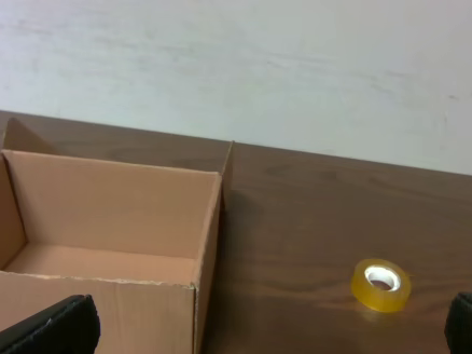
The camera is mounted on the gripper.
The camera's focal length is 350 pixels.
- State whether the yellow tape roll @ (x=373, y=270) appears left or right of the gripper.
- Right
- With 50 cm more along my pointing direction, would I still be short of the yellow tape roll @ (x=373, y=270)? (yes/no)
- No
